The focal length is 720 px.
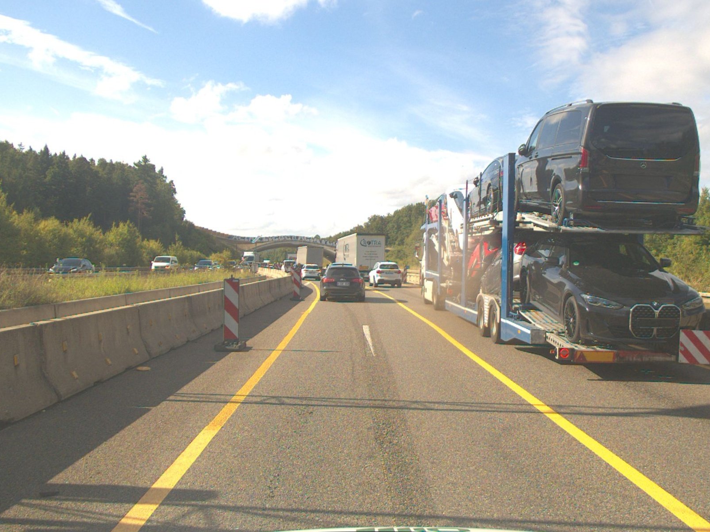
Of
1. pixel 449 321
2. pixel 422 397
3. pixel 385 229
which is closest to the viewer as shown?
pixel 422 397

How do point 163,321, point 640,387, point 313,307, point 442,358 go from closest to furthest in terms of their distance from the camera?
point 640,387 < point 442,358 < point 163,321 < point 313,307

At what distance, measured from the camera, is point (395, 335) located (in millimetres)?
15317

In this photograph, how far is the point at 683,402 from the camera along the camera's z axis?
8.10 m

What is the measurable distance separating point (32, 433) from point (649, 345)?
340 inches

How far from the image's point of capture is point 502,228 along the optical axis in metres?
15.1

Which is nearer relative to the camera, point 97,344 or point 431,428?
point 431,428

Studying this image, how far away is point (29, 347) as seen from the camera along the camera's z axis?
24.1ft

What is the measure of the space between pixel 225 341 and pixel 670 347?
23.9 ft

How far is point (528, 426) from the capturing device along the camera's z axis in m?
6.85

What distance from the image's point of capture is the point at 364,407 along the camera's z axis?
7.72 metres

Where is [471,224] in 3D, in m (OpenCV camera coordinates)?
(2.90, -1.00, 17.80)

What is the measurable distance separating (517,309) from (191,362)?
18.9 feet

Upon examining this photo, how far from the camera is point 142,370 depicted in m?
10.2

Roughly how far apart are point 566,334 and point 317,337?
574 cm

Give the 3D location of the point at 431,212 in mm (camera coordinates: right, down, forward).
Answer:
(2833, -1889, 26561)

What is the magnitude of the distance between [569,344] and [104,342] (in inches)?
252

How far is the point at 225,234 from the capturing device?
1281 centimetres

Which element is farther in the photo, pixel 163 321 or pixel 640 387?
pixel 163 321

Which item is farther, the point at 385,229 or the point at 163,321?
the point at 385,229

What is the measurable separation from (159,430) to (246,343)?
621 centimetres

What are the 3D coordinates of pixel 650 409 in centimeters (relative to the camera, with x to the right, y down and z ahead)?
(319, 148, 767)

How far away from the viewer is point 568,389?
29.2 ft
